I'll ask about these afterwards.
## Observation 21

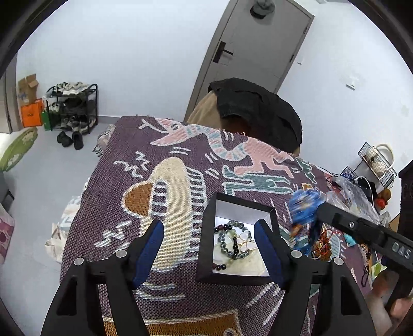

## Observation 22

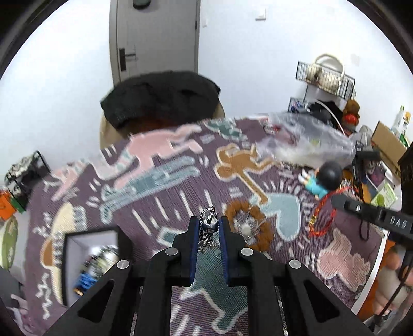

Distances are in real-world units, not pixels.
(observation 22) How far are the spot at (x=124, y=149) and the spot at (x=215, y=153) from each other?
238 millimeters.
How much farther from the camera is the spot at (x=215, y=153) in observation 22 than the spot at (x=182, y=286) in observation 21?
226 millimeters.
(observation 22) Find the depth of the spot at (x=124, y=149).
373 millimeters.
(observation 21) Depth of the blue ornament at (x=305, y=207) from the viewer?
140 millimeters.
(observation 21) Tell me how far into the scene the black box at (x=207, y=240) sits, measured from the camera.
187 millimeters.
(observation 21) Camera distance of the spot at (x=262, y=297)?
184 millimeters.
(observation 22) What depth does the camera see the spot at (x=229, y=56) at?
992 millimeters.
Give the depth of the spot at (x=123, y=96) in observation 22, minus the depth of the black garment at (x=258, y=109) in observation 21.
-130 millimeters.
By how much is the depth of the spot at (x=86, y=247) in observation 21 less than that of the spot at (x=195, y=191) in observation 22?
159 millimeters.
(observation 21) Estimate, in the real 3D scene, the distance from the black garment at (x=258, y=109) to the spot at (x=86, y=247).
701 millimeters.
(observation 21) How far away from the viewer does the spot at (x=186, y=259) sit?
199 millimeters.
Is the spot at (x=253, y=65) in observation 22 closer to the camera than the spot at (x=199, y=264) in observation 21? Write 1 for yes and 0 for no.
0
